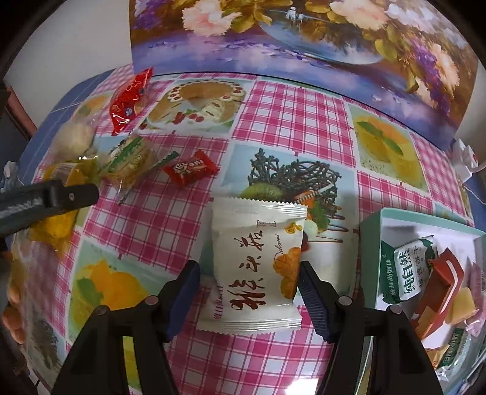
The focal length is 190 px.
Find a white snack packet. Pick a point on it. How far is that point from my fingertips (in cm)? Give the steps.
Where the fingertips would meet: at (247, 265), depth ≈ 12.9 cm
White snack packet: at (257, 238), depth ≈ 11.2 cm
Ahead = object depth - fingertip depth = 11.2 - 12.9 = -1.7 cm
Right of the fingertips ≈ 0.6 cm
Down from the fingertips ≈ -2.2 cm
Distance = √(ahead² + right² + down²) = √((-1.7)² + 0.6² + (-2.2)²) = 2.8 cm
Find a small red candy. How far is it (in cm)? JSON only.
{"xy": [183, 173], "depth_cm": 13.0}
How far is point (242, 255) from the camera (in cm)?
10.7
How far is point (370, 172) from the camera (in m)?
0.151
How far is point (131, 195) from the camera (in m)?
0.143
